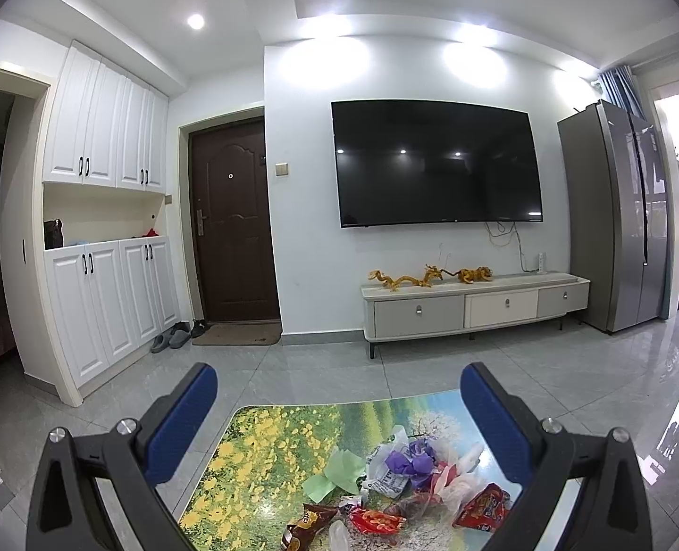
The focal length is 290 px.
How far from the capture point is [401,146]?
1781 mm

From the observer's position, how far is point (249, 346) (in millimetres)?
2099

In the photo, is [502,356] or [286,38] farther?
[286,38]

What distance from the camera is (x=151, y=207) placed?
2.357 meters

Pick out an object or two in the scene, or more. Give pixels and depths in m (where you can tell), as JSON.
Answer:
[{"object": "green paper", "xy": [332, 473], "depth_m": 0.332}, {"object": "purple wrapper", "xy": [410, 462], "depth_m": 0.331}, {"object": "wall TV", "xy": [438, 165], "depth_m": 1.794}, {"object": "TV cabinet", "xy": [476, 301], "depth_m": 1.707}, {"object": "brown wrapper", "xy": [308, 525], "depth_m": 0.249}, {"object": "fridge", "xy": [622, 217]}]

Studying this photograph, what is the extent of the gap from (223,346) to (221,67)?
2.605 m

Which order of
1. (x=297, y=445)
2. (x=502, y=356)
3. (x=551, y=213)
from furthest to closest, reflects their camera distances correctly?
(x=551, y=213), (x=502, y=356), (x=297, y=445)

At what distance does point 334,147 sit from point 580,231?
81.85 inches

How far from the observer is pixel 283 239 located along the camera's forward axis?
1.990 m

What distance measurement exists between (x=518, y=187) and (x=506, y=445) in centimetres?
226.0

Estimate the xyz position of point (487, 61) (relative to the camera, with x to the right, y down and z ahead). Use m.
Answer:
(1.248, -1.822, 1.713)

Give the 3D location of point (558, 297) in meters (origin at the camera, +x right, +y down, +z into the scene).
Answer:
(1.609, 0.153, 1.682)

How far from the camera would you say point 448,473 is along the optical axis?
0.311 metres

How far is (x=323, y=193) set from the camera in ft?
6.300

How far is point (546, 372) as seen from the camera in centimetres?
125.5

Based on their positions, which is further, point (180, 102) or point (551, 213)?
point (180, 102)

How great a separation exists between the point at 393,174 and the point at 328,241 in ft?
2.078

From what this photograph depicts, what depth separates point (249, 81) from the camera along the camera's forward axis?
2154 millimetres
